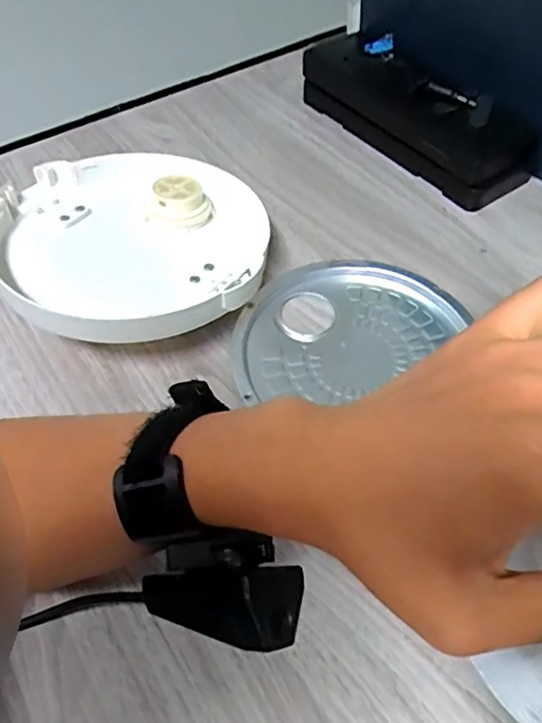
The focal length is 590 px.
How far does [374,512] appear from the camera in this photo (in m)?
0.174

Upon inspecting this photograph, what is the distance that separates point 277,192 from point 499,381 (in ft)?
1.352

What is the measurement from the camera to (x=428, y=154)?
54.8 cm

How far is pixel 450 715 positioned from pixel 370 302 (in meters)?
0.276

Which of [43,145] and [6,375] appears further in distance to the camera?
[43,145]

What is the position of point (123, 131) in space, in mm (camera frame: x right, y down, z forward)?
(-152, -236, 598)

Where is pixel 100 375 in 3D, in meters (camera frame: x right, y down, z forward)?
(-0.124, 0.010, 0.424)

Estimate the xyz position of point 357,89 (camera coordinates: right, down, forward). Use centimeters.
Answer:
(9.0, -28.2, 60.6)

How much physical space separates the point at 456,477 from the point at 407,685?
0.648 ft

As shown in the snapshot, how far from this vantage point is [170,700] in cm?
30.0

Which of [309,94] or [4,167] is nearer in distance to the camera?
[4,167]

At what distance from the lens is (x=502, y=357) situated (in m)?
0.183

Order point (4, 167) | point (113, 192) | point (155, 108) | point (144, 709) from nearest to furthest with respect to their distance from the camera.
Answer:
1. point (144, 709)
2. point (113, 192)
3. point (4, 167)
4. point (155, 108)

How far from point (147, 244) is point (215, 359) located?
128mm

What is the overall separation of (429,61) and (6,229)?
1.335 ft

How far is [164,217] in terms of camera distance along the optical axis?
1.521 feet

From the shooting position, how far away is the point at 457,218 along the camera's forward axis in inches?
20.97

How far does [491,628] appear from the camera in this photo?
0.166 meters

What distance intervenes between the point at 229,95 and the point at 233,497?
1.767 feet

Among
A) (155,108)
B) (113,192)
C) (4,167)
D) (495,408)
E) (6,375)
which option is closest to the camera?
(495,408)

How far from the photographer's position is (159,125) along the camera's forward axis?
24.20 inches

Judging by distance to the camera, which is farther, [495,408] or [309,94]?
[309,94]

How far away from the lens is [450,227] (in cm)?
52.7
